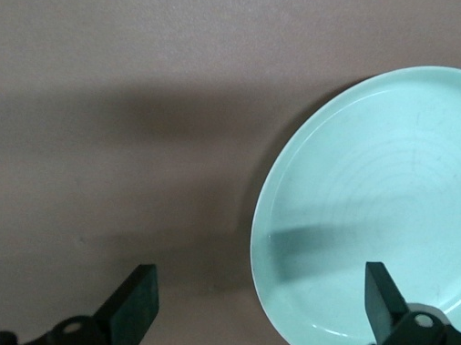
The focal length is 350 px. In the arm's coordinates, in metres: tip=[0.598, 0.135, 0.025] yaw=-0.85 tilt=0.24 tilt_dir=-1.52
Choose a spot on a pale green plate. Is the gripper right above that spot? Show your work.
Pale green plate: pixel (421, 174)
Spot straight below the gripper: (256, 249)
Offset right in the image ≈ 0.097 m
Offset up in the image ≈ 0.030 m
Image right, in the arm's axes = (cos(yaw), sin(yaw)) = (cos(-0.85), sin(-0.85)) = (0.660, -0.751)
Image up, in the arm's axes = (-sin(yaw), cos(yaw)) = (0.751, 0.660)
Move = offset right * image right + offset up * image up = 0.097 * (0.660, -0.751) + 0.030 * (0.751, 0.660) = (0.087, -0.053) m
Goal = tip + move = (0.598, 0.135) + (0.087, -0.053) = (0.685, 0.082) m
Length of the move = sqrt(0.087^2 + (-0.053)^2) = 0.102 m
Lined up (within 0.02 m)? 0.102 >= 0.02, so no
